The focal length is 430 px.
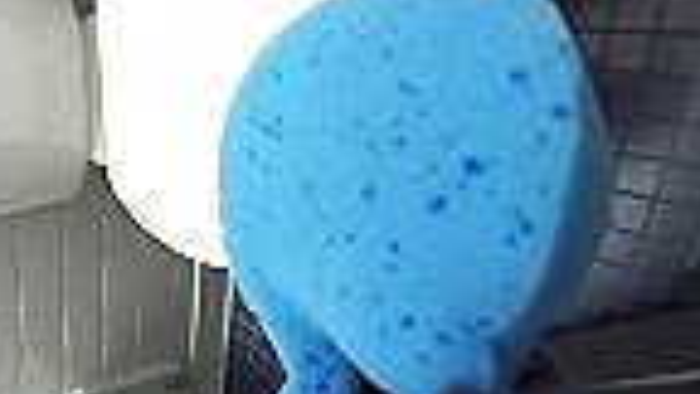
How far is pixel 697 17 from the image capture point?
52.8 centimetres

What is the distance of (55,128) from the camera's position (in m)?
0.586

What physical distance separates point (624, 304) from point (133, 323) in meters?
1.001

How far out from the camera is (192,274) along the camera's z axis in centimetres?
110.6

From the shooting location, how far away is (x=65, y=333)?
0.881 meters

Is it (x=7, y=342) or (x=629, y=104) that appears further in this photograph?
(x=7, y=342)

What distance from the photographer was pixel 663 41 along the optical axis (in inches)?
21.67

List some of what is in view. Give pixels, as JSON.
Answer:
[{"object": "sponge", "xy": [420, 187]}]

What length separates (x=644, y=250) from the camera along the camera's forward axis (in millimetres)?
590

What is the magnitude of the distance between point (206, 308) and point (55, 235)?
0.450 metres

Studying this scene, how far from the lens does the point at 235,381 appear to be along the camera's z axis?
3.986 ft

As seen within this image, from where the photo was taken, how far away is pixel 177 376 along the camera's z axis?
1.110 metres

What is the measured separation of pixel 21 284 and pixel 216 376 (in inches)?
24.23

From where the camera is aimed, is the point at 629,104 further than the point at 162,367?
No

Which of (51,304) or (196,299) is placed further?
(196,299)

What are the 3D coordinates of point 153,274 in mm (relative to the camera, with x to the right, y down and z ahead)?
(-480, 190, 1014)

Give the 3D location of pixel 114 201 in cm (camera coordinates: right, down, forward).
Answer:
(-50.9, 1.1, 89.0)

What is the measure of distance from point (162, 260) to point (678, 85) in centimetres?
103.6
